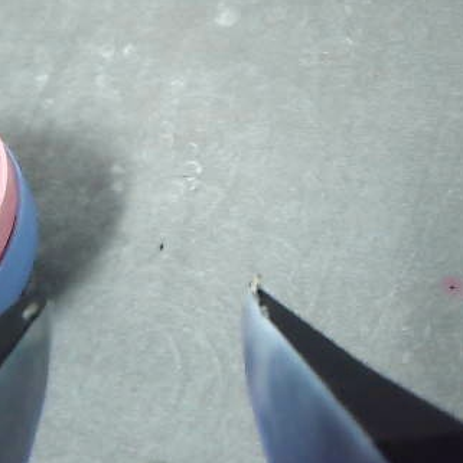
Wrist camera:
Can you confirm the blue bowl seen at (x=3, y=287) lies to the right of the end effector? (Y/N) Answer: N
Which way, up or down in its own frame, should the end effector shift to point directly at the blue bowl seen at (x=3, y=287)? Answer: down
